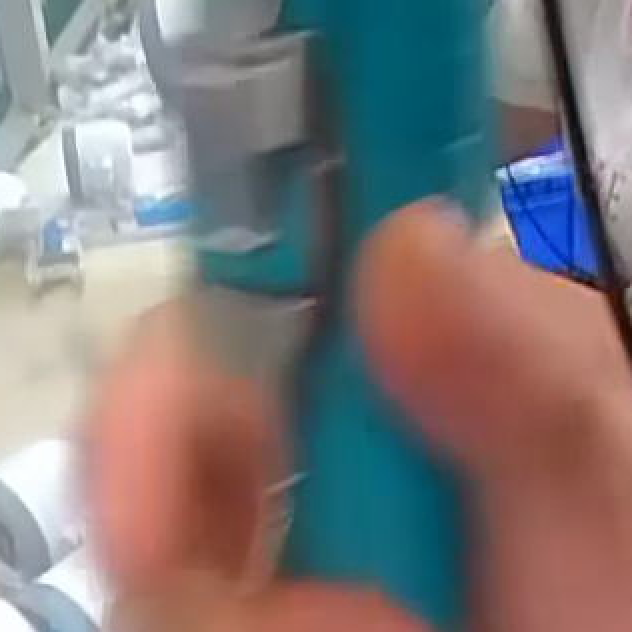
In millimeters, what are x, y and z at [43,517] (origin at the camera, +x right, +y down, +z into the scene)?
(-122, 90, 518)

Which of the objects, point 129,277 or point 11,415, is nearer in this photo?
point 11,415

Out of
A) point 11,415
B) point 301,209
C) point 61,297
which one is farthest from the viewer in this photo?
point 61,297

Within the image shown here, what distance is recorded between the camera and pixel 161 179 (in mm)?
1035

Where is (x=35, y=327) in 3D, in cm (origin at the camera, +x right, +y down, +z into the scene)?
(-17.9, 0.7, 74.2)

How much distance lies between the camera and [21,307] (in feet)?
2.537

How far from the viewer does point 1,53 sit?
1.211m

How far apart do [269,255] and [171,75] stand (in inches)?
17.85

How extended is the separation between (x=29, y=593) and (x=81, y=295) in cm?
36.0

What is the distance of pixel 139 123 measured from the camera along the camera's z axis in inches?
42.21

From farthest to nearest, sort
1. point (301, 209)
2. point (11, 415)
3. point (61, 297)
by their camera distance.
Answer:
point (61, 297), point (11, 415), point (301, 209)

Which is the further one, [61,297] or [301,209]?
[61,297]

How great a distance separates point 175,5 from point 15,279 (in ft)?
0.995

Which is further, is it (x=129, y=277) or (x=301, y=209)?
(x=129, y=277)

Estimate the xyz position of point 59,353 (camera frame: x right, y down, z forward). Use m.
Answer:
(-0.156, 0.022, 0.704)

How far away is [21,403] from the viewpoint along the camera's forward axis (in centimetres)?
66.1

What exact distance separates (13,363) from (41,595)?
0.280 metres

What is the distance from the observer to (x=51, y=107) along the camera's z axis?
1.137 m

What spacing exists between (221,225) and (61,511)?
0.399 metres

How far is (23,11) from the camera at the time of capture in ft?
3.874

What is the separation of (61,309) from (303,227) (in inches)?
25.21

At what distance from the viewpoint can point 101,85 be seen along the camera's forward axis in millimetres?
1158

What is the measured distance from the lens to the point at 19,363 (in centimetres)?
70.1
